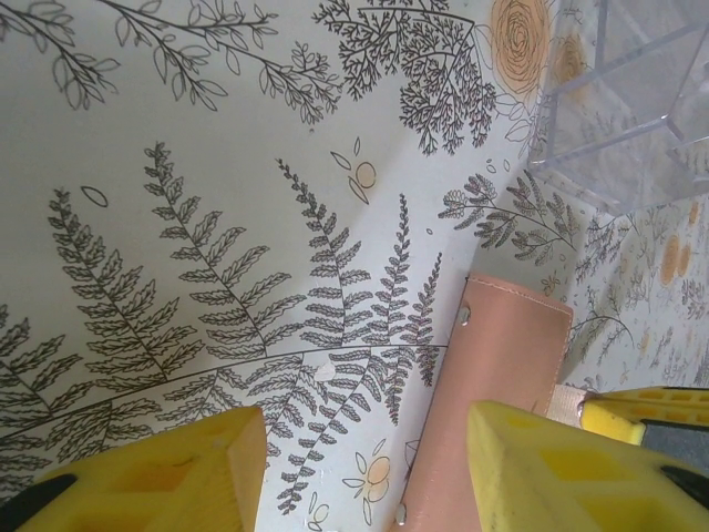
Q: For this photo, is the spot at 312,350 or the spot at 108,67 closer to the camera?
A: the spot at 108,67
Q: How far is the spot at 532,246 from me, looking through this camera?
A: 19.1 centimeters
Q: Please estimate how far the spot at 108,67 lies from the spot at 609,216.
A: 24.9 centimeters
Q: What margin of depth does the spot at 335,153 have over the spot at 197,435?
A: 3.9 centimeters
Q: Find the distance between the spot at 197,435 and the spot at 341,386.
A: 6.0 centimeters
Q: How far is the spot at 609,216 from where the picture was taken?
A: 24.2 centimeters
